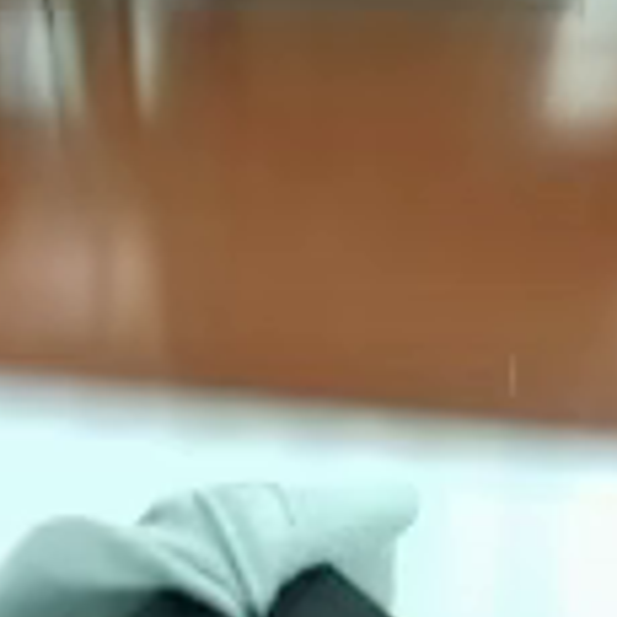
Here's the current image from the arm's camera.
depth to pixel (560, 598) (cm) = 78
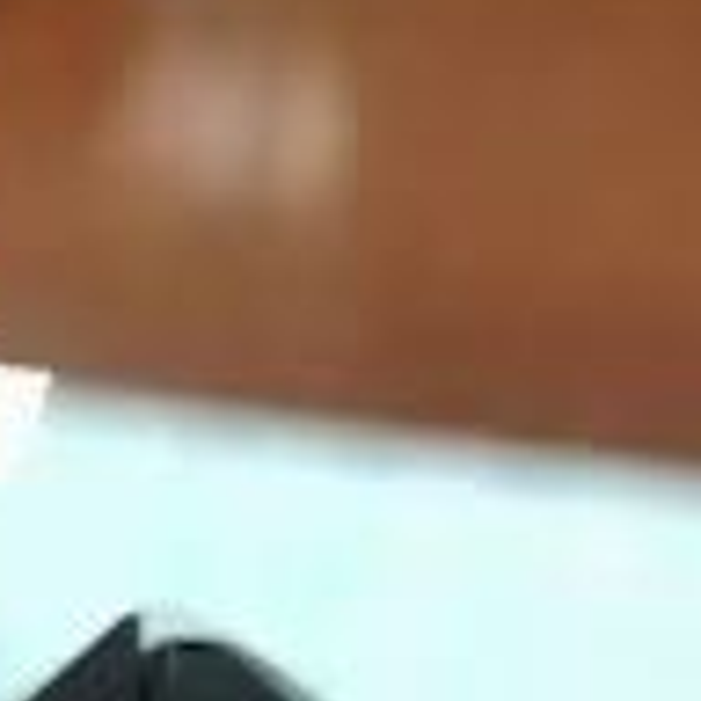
depth to pixel (405, 690) (cm) = 75
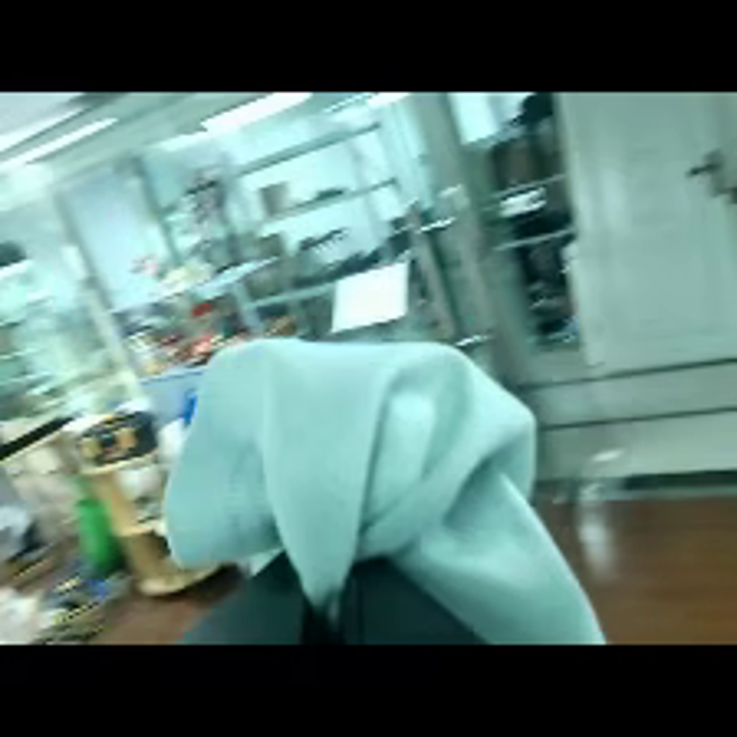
depth to pixel (238, 626) (cm) = 14
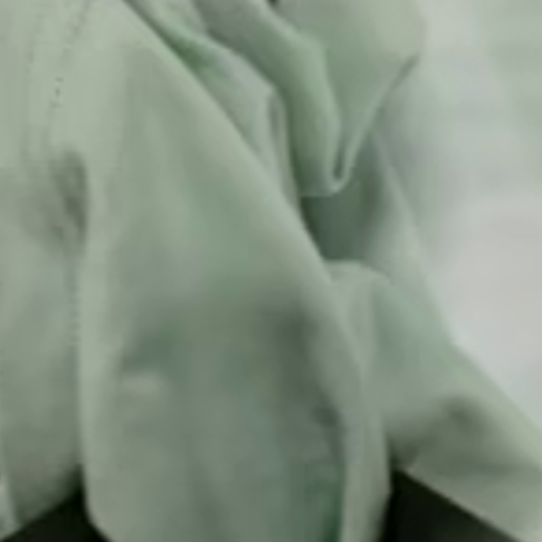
depth to pixel (443, 24) (cm) = 22
